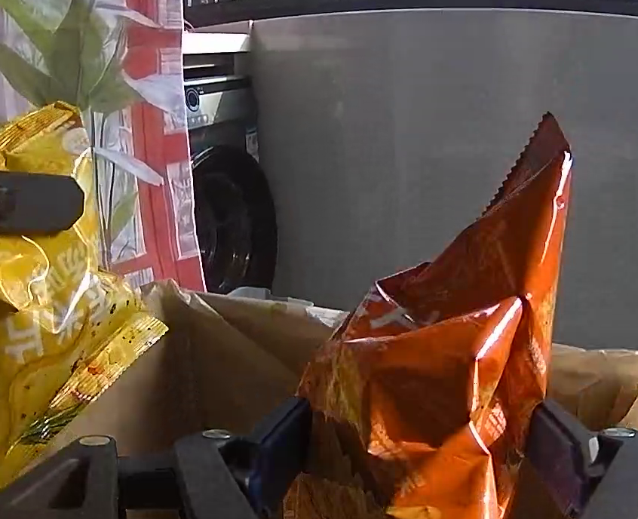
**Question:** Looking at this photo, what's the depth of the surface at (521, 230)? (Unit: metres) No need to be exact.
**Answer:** Roughly 0.11 metres.

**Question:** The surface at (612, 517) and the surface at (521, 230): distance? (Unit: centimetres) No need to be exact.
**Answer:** Roughly 7 centimetres.

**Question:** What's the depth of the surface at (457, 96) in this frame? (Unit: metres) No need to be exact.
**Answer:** Roughly 1.27 metres.

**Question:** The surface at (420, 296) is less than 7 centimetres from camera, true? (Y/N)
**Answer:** N.

